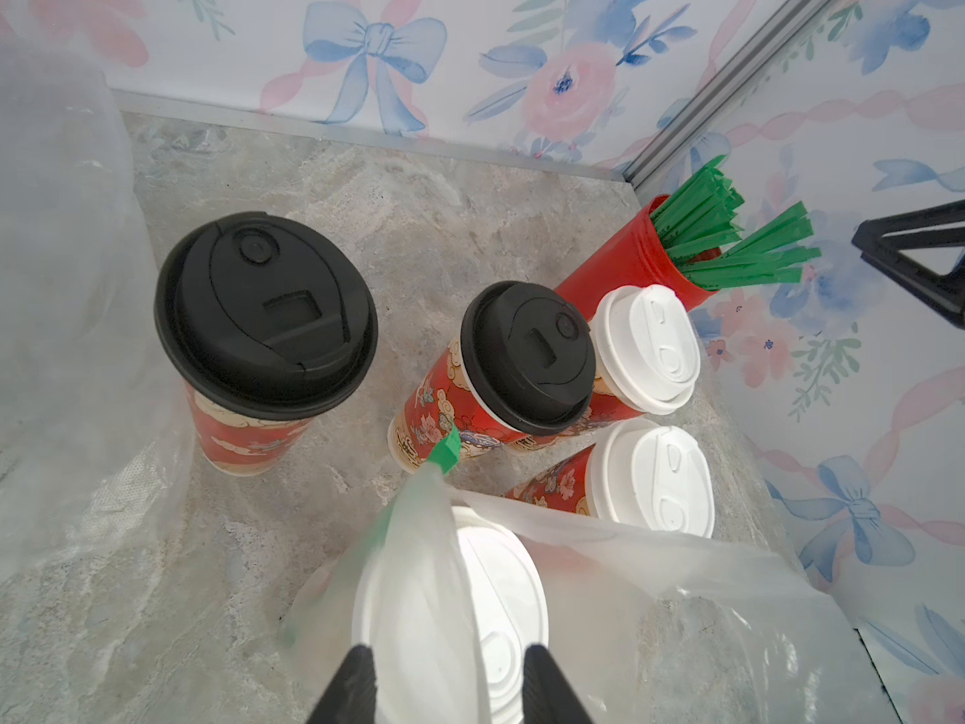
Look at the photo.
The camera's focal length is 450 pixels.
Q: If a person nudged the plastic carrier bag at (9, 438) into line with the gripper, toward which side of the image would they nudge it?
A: Right.
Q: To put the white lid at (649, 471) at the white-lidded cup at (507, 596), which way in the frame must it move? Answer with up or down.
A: Down.
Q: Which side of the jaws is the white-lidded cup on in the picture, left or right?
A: Right.
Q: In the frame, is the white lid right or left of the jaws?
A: Right.
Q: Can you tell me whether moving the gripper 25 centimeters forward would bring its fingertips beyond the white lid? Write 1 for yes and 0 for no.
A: 1
